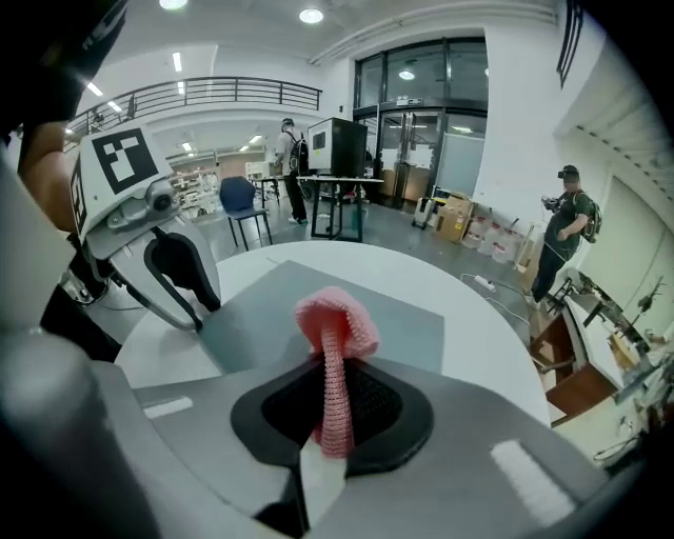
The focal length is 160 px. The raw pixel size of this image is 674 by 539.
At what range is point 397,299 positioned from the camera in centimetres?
19.2

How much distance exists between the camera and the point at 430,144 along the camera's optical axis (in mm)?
2625

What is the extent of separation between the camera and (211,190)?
3.364m

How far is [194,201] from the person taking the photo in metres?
3.175

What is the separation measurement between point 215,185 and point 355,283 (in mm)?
5168

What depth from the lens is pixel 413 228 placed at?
2.644 meters

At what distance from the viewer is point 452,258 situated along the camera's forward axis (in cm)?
183.1

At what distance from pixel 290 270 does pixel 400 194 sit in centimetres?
430.0

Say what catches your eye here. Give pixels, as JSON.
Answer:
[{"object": "person", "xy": [563, 236]}, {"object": "grey notebook", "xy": [405, 320]}, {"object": "pink cloth", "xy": [336, 320]}]

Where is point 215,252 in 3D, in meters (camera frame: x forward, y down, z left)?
(1.720, -0.267, 1.529)

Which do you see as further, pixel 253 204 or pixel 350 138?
pixel 253 204

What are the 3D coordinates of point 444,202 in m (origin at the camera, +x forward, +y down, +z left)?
(2.667, -1.411, -2.164)

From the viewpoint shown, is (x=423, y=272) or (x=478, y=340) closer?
(x=478, y=340)

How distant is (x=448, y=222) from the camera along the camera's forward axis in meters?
2.267

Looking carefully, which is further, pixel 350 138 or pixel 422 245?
pixel 422 245

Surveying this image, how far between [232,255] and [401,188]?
154.25 inches

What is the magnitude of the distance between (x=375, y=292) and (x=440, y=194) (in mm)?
3953

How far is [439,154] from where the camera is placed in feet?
8.451
